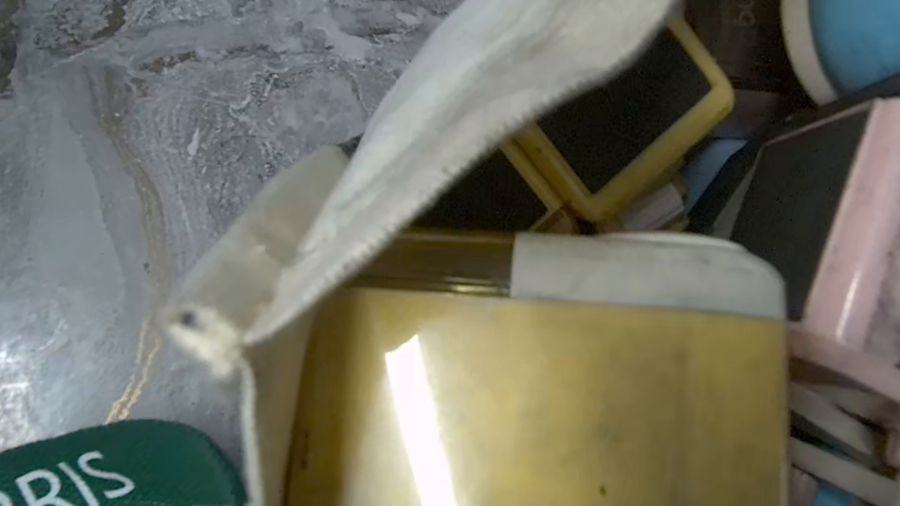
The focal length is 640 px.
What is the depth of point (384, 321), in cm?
9.3
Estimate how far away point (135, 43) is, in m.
0.269
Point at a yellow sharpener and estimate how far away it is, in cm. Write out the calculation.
Position in the image: (671, 113)
Opposite edges: (552, 187), (717, 63)
Span in pixels = √((717 - 552)² + (187 - 63)²) = 206 px
Real span ≈ 4.8 cm
Depth = focal length × real span / span in pixels = 640 × 4.8 / 206 = 14.9 cm
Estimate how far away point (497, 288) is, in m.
0.094
